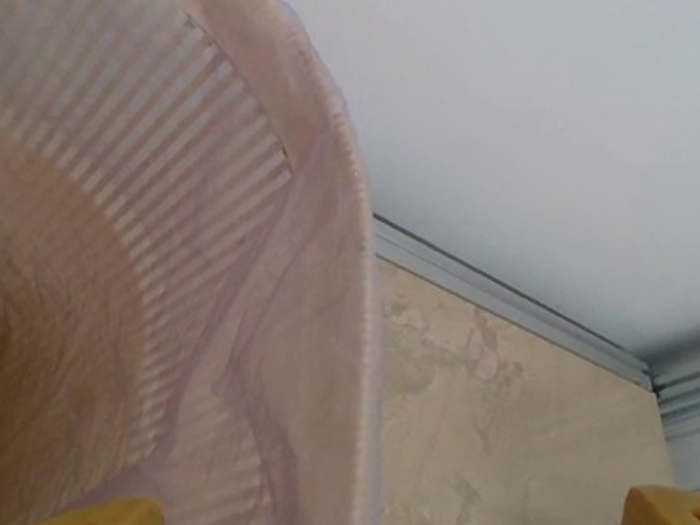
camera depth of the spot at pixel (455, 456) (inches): 24.9
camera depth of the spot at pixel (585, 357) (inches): 33.5
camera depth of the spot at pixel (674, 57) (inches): 23.2
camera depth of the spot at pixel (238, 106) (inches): 8.3
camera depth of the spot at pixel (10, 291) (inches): 11.7
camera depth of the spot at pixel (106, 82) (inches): 8.8
